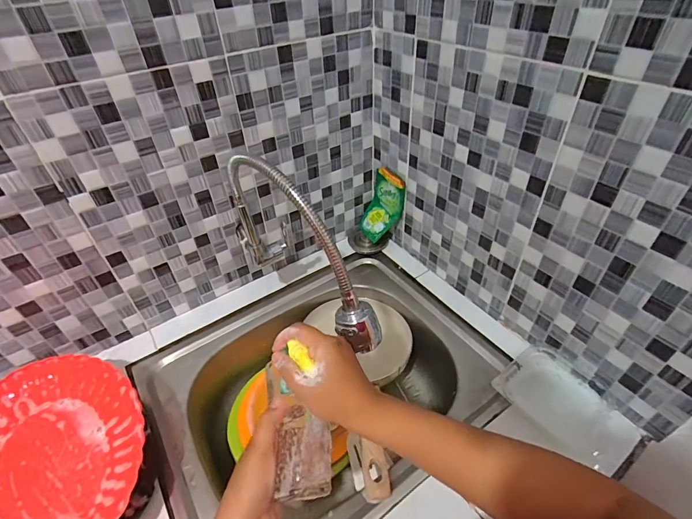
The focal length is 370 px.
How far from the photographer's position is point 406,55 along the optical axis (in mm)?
556

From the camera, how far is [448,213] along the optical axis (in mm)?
618

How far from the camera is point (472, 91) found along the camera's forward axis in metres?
0.487

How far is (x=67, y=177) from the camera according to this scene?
1.515ft

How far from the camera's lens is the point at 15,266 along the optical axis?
482 millimetres

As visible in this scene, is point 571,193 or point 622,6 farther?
point 571,193

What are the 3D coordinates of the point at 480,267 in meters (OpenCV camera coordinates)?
(0.223, 0.014, 0.609)

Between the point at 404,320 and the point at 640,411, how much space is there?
353mm

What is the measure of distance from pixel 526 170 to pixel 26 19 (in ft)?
1.890

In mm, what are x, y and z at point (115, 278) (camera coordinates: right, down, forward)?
(-355, 29, 567)

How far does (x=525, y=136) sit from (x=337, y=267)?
285 millimetres

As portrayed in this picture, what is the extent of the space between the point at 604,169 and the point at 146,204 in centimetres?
58.3

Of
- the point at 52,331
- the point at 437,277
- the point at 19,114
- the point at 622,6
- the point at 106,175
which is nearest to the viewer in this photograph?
the point at 622,6

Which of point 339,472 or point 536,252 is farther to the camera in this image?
point 339,472

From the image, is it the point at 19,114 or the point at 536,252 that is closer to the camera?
the point at 19,114

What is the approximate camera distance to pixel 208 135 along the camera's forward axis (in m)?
0.531

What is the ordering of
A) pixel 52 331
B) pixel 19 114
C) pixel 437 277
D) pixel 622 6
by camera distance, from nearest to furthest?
pixel 622 6
pixel 19 114
pixel 52 331
pixel 437 277

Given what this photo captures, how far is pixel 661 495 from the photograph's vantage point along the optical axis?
0.501 meters

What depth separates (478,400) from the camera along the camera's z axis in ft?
1.784

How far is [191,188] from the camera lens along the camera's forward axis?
22.04 inches

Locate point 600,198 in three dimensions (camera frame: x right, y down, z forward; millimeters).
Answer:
(282, -68, 407)

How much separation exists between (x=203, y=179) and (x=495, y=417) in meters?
0.551

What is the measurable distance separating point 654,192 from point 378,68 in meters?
0.440
